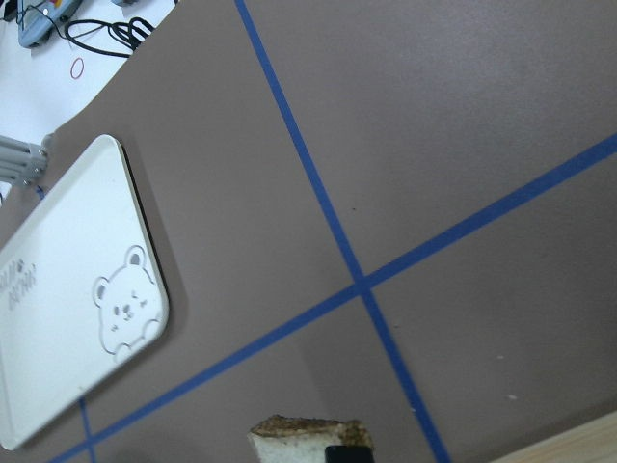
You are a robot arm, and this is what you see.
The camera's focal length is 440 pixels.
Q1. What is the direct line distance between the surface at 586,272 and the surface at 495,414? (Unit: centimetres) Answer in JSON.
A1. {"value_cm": 10.8}

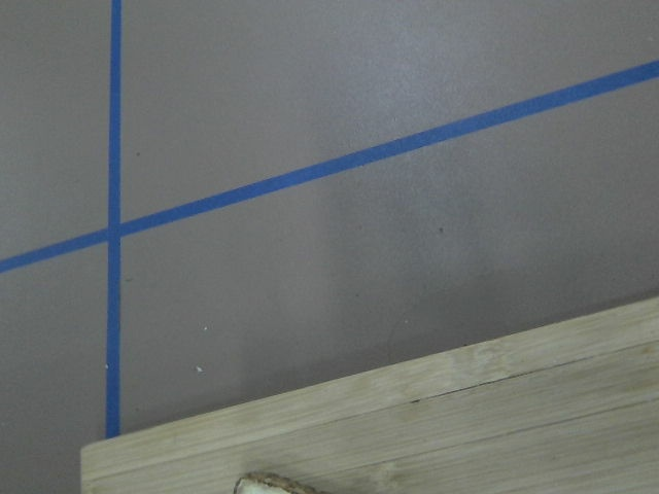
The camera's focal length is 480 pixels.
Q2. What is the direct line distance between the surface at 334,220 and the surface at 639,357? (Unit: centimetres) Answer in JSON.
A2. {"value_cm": 17.1}

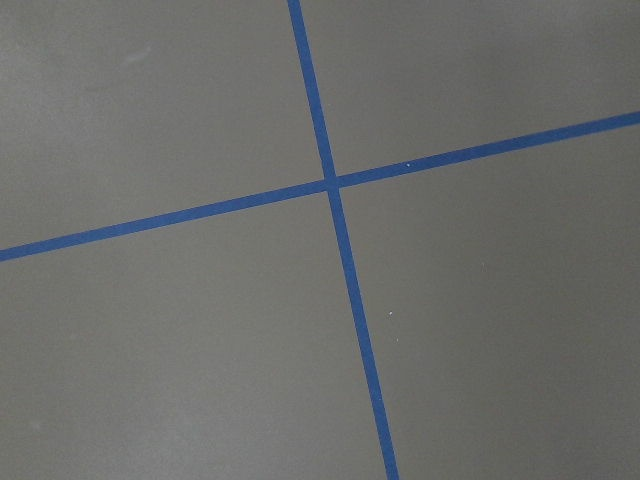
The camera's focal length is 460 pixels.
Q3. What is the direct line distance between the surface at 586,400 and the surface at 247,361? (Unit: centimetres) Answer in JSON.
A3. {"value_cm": 29.1}

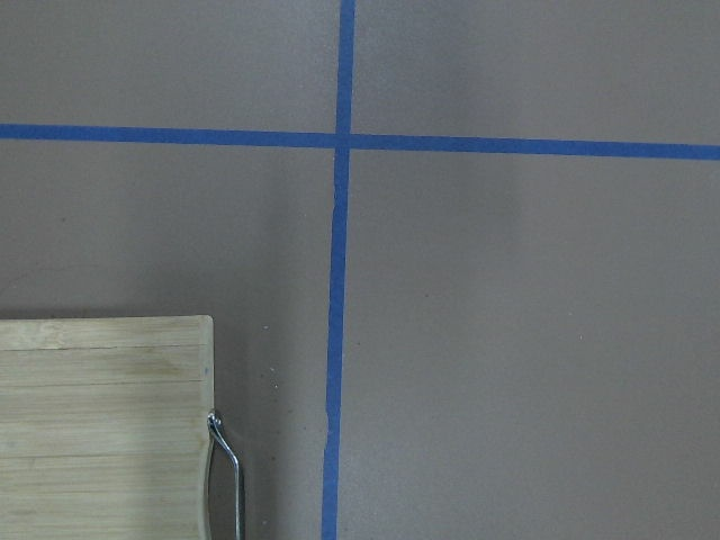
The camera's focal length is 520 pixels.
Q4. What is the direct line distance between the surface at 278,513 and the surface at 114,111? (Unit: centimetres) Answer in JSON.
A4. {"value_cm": 29.8}

